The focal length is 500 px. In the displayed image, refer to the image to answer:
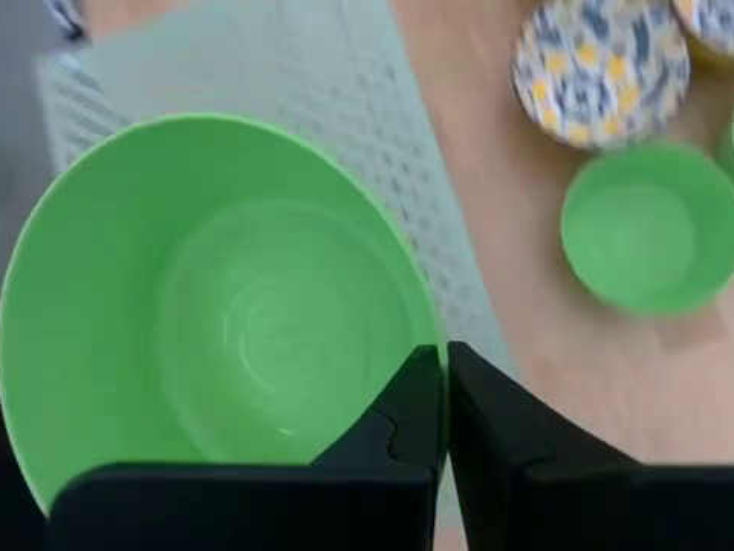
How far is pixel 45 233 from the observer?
0.435 feet

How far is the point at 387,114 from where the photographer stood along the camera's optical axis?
27.3 centimetres

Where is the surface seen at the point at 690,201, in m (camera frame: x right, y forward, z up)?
(0.241, 0.356, 0.055)

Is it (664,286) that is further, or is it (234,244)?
(664,286)

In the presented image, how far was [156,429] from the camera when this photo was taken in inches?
6.09

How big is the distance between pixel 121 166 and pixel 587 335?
345 millimetres

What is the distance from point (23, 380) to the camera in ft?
0.44

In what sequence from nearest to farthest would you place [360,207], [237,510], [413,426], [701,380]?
1. [237,510]
2. [413,426]
3. [360,207]
4. [701,380]

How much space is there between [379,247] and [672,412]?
0.34 m

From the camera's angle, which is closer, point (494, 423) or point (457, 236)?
point (494, 423)

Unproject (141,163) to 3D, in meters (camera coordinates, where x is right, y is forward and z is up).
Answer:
(-0.060, 0.133, 0.030)

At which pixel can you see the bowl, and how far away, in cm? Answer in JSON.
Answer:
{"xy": [216, 306], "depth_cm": 16.1}

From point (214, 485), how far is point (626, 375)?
398mm

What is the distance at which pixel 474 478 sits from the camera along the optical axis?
0.08 meters

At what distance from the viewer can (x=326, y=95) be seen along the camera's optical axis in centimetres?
28.1

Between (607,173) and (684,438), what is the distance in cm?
20.7

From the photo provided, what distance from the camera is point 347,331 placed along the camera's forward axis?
149 millimetres

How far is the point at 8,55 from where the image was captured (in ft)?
4.44
